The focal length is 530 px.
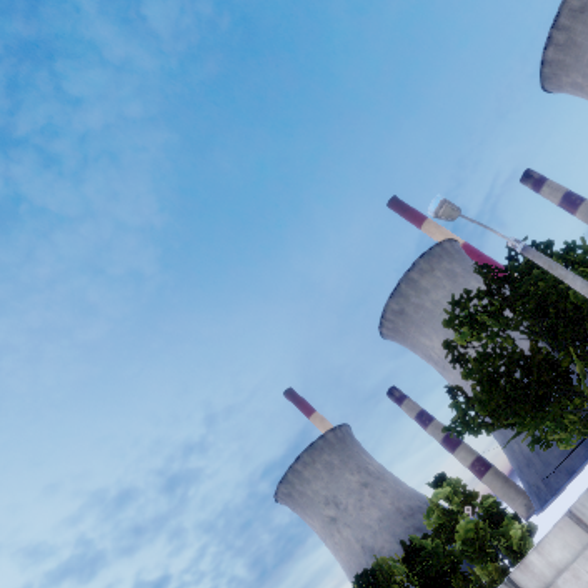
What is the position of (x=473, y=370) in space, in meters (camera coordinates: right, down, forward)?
(5.22, 2.25, 14.53)

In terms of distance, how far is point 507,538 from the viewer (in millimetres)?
19852

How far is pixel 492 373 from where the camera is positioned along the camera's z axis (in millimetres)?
14434

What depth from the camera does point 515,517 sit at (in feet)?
69.1

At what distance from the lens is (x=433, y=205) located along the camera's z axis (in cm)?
1191

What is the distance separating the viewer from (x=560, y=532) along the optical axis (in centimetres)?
1343

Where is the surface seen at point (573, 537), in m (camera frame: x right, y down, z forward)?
(7.75, 6.73, 13.21)

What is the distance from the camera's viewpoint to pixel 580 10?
261 feet

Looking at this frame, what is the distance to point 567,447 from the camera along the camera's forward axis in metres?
14.9

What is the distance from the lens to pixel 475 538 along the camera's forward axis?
1912 cm

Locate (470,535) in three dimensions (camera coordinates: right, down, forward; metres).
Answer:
(7.21, 9.81, 19.88)

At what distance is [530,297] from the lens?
15730 millimetres
